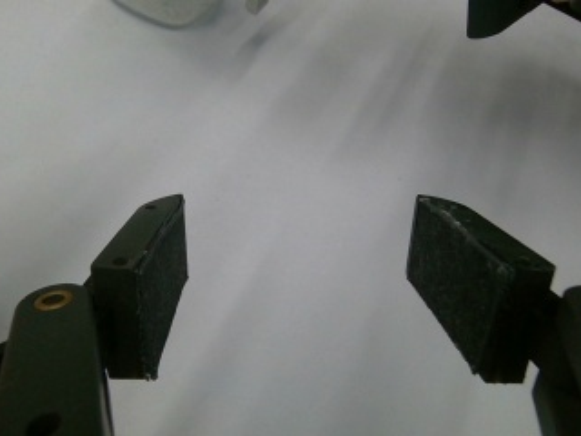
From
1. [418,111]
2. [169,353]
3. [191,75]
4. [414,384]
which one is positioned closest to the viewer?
[169,353]

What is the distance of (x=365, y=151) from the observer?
251 millimetres

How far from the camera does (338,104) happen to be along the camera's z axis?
26.4 centimetres

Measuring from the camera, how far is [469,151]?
0.274 meters

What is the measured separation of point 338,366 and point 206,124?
0.491 ft

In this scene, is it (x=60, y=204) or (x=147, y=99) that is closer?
(x=60, y=204)

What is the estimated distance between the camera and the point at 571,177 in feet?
0.950

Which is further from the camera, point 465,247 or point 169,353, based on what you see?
point 169,353

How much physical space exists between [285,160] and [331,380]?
121 mm

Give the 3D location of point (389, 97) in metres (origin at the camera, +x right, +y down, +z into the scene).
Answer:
(0.068, -0.084, 0.279)

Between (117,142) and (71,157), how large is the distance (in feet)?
0.080

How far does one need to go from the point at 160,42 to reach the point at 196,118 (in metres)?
0.067

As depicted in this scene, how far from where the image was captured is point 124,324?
70 mm

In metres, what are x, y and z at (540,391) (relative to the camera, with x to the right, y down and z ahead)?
(0.045, 0.031, 0.074)

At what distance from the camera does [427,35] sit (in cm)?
32.3

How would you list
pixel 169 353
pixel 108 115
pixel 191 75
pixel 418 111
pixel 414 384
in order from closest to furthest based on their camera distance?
pixel 169 353, pixel 414 384, pixel 108 115, pixel 191 75, pixel 418 111

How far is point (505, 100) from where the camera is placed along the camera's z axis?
1.015 feet

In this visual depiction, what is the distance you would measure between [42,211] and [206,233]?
79 mm

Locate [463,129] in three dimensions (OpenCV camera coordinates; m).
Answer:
(0.120, -0.061, 0.283)

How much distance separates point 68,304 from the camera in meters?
0.065

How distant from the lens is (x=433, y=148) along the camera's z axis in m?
0.267

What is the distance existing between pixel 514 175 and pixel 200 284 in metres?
0.221

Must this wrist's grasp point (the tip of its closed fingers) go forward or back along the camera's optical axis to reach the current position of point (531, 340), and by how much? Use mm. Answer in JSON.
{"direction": "back", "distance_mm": 35}

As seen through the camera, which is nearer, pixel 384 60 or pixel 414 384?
pixel 414 384

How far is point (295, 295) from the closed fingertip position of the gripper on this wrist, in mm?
91

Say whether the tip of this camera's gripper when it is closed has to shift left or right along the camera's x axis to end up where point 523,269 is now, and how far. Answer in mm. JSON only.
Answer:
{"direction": "right", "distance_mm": 40}

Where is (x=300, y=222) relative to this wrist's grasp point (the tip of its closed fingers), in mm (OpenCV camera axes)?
(4, 0, 103)
